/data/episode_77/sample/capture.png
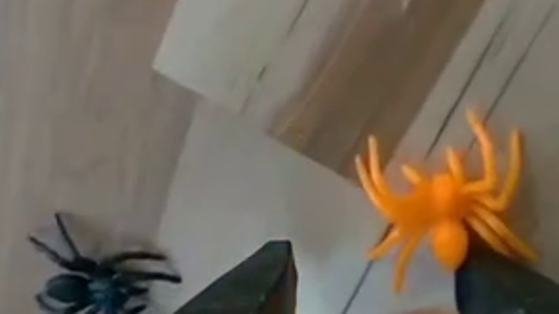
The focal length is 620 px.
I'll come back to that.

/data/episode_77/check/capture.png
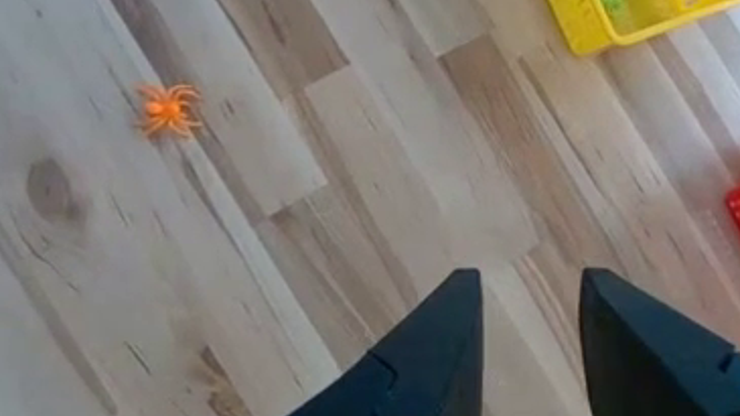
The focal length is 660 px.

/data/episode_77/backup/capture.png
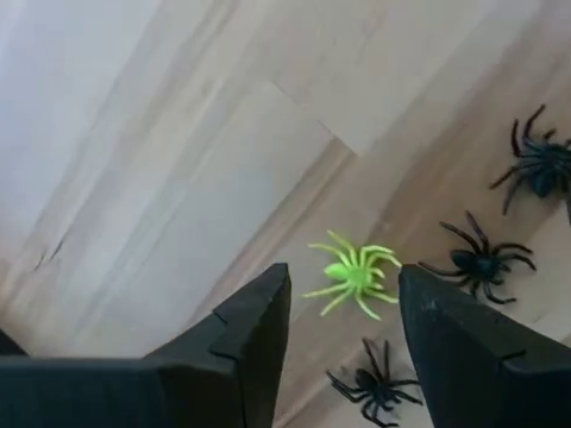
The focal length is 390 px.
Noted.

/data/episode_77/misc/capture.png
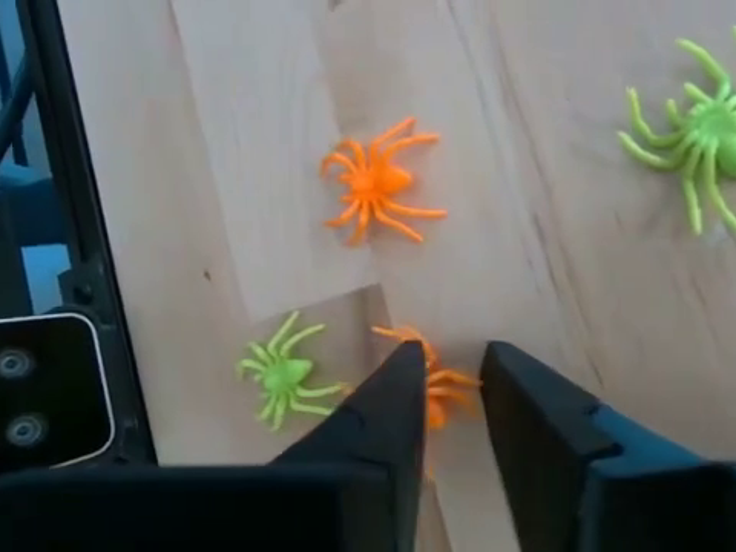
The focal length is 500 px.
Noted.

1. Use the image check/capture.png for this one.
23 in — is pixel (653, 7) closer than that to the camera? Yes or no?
Yes.
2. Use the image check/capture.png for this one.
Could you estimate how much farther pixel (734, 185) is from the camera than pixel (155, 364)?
2.8 in behind.
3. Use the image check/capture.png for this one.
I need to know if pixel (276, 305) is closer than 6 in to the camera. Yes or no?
No.
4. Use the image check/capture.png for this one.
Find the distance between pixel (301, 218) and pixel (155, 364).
Estimated: 3.6 in.
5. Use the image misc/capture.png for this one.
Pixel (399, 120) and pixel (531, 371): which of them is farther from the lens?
Pixel (399, 120) is further away.
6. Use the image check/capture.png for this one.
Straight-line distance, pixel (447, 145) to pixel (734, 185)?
Somewhere around 7.6 in.
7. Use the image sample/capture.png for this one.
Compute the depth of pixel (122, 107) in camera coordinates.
The camera is 4.4 in from pixel (122, 107).
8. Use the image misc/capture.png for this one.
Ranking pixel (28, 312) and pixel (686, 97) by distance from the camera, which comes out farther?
Pixel (28, 312), I'd say.
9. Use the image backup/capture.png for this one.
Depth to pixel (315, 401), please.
About 5.9 in from the camera.
